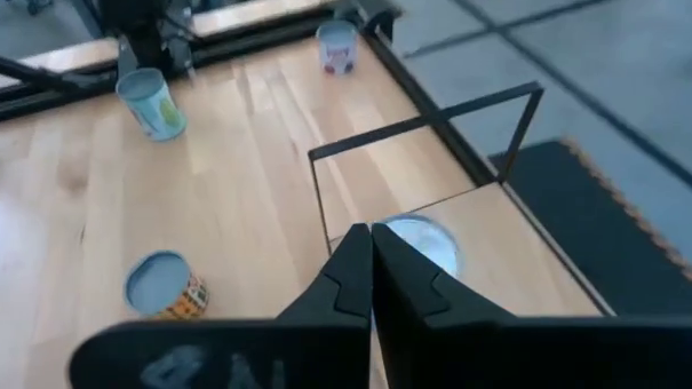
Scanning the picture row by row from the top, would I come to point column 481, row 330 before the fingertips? No.
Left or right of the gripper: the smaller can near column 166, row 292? Left.
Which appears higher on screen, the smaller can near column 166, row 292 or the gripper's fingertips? The gripper's fingertips.
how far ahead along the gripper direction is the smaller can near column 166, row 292 Approx. 0.195 m.
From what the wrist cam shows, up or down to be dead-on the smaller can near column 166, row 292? Down.
